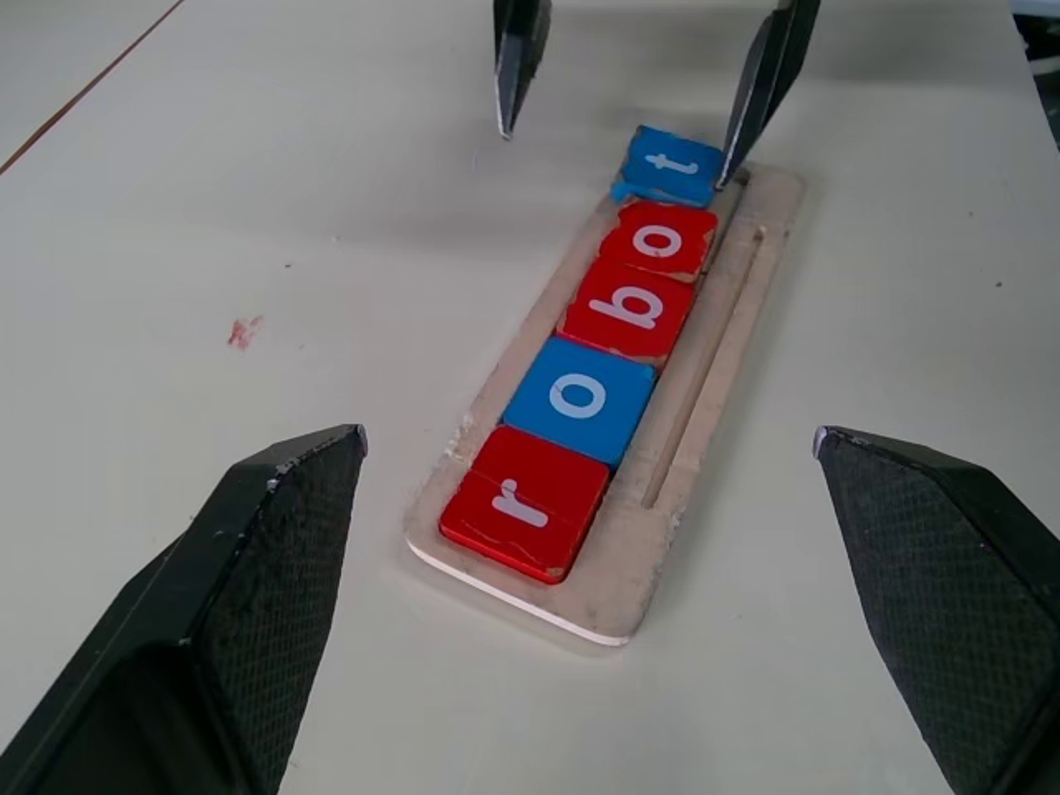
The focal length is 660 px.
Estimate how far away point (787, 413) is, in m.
0.174
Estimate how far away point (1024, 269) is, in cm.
19.9
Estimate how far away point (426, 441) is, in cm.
17.3
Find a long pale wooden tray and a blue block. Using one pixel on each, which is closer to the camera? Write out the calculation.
Long pale wooden tray: pixel (602, 600), depth ≈ 14.3 cm
Blue block: pixel (580, 398), depth ≈ 16.7 cm
Compare the depths: 14.3 < 16.7
Answer: long pale wooden tray
